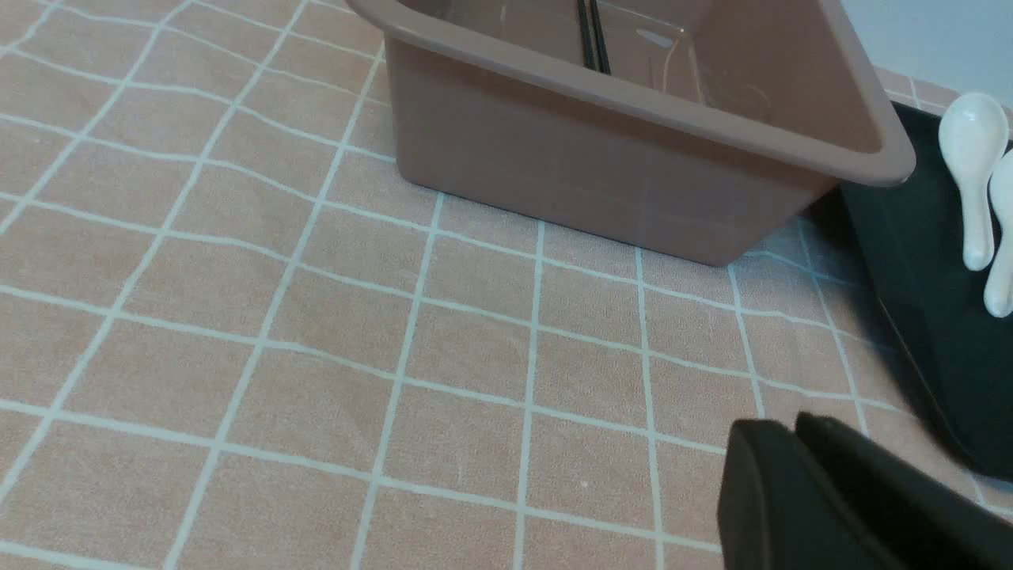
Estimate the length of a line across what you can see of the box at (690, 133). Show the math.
True size ≈ 20.3 cm
Opposite edges: (394, 133), (905, 133)
Apparent size = 905 − 394 = 511 px
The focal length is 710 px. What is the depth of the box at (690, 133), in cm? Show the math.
Distance = focal length × true size / apparent size = 710 × 20.3 / 511 = 28.2 cm
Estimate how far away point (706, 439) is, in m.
0.268
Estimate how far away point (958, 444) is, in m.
0.289
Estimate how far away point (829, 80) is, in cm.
32.7
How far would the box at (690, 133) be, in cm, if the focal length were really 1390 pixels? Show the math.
Distance = focal length × true size / apparent size = 1390 × 20.3 / 511 = 55.2 cm
